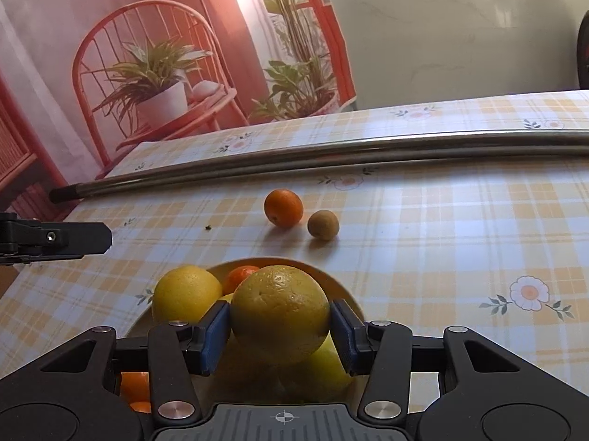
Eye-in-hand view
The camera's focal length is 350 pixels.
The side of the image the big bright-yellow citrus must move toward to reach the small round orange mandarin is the right.
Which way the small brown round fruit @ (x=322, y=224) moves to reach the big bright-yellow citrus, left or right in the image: left.
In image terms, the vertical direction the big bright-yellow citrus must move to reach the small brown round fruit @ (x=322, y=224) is up.
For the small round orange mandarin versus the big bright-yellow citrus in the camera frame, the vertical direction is up.
